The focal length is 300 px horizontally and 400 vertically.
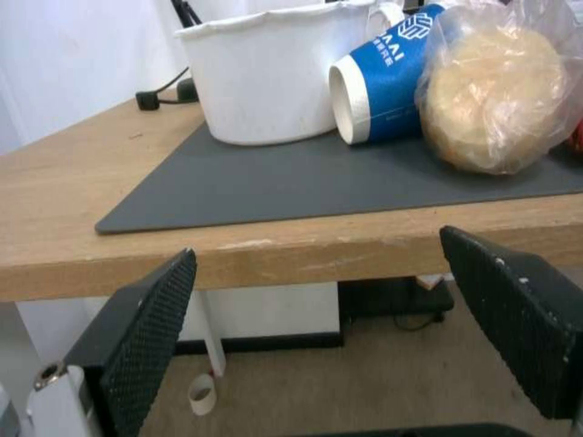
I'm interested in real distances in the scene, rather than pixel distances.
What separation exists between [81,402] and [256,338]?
1.088 meters

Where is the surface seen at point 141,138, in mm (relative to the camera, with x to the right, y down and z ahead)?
(-209, -89, 415)

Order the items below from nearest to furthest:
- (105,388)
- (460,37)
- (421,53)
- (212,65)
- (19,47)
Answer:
(105,388) → (460,37) → (421,53) → (212,65) → (19,47)

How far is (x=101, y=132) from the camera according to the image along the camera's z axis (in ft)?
1.565

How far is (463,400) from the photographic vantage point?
35.68 inches

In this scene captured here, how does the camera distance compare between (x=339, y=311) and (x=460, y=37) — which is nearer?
(x=460, y=37)

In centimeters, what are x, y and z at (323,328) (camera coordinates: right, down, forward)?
(12.0, 28.9, 108.6)

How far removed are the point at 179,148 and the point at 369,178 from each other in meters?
0.226

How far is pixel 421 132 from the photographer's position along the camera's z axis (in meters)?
0.272

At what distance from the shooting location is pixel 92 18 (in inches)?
28.88

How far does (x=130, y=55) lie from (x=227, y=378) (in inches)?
31.61

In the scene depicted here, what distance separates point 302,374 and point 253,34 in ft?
3.045

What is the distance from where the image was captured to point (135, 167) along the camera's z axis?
0.318 meters

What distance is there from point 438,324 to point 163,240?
1165 millimetres

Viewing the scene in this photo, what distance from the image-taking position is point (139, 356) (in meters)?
0.079

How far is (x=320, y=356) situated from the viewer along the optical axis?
106.8cm

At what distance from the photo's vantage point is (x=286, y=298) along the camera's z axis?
1048mm

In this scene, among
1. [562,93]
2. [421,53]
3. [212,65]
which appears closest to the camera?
[562,93]

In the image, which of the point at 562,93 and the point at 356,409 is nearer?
the point at 562,93

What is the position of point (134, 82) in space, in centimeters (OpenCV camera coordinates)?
(-41.3, -27.9, 78.2)

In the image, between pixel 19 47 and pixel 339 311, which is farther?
pixel 339 311

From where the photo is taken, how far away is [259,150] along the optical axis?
0.975ft

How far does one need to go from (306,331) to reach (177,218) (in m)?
0.943
